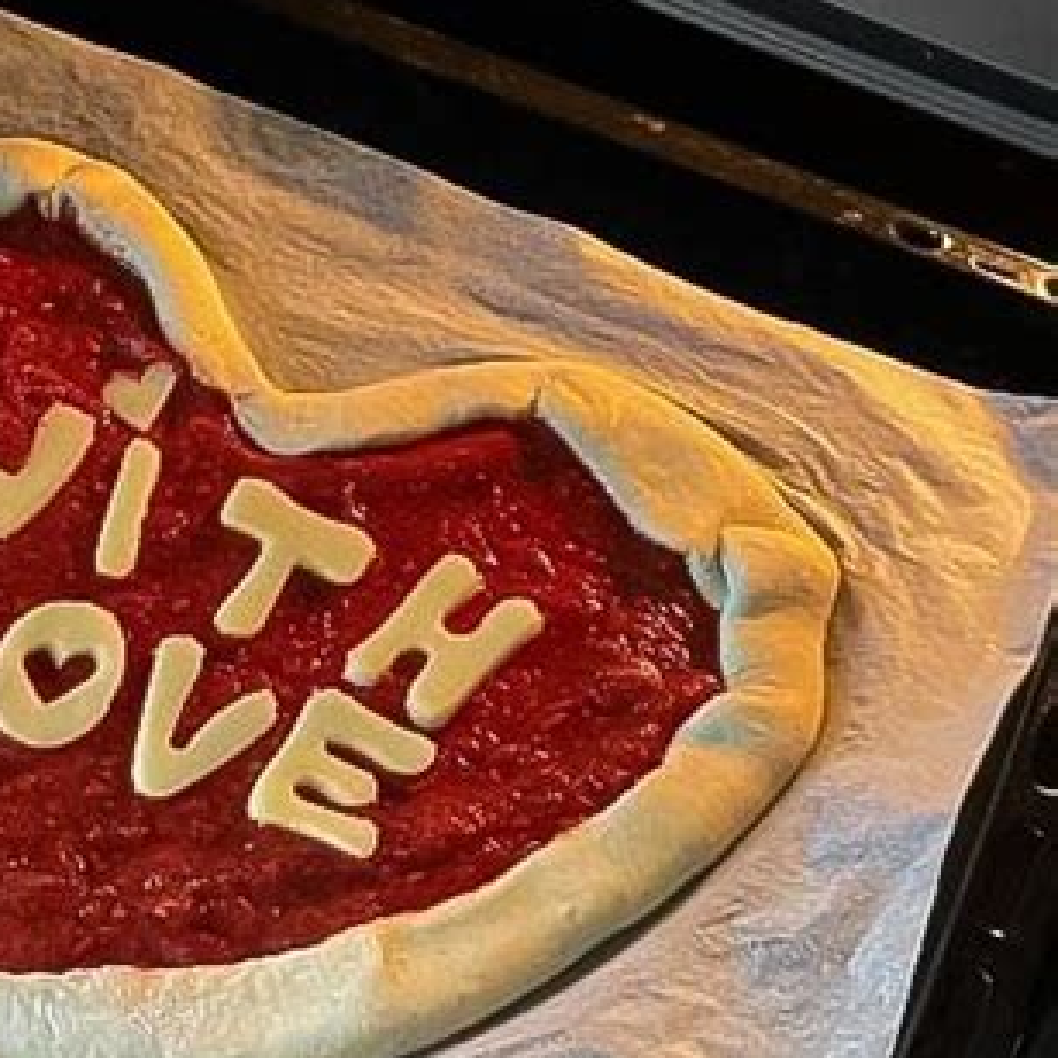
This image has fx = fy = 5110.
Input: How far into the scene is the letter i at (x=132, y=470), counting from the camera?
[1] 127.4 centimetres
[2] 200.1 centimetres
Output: [1]
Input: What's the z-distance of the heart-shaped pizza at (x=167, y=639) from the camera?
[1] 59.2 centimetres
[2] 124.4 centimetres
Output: [2]
